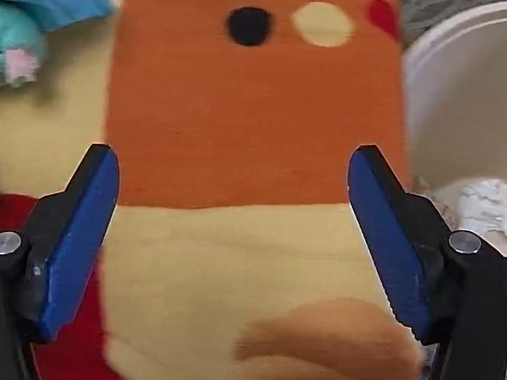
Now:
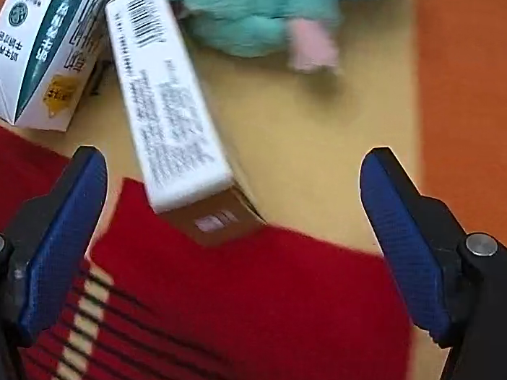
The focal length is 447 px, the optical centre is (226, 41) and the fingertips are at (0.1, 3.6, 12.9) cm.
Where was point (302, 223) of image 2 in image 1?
[24, 189]
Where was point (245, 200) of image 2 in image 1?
out of view
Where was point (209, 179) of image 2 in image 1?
out of view
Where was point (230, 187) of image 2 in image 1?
out of view
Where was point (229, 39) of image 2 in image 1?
out of view
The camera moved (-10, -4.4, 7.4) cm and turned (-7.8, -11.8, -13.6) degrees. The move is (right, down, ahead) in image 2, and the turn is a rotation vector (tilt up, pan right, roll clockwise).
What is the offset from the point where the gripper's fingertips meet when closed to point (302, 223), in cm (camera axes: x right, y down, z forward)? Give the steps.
Same point in image 1: (24, 189)
Lens distortion: too large to triangulate
Depth by eye ≈ 16.1 cm
Right of the camera ≈ 2.9 cm
Down from the camera ≈ 7.0 cm
From the fingertips = (right, down, depth) - fingertips = (2.9, 7.0, 16.1) - (0.1, 3.6, 12.9) = (2.8, 3.4, 3.2) cm
Would closing now pinch that exact spot? no
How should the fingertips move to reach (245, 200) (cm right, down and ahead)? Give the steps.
Same point in image 1: out of view, so can't triangulate
Depth by eye ≈ 14.0 cm
Right of the camera ≈ 0.6 cm
Down from the camera ≈ 5.2 cm
From the fingertips = (right, down, depth) - fingertips = (0.6, 5.2, 14.0) - (0.1, 3.6, 12.9) = (0.5, 1.6, 1.1) cm
Would closing now pinch that exact spot? maybe
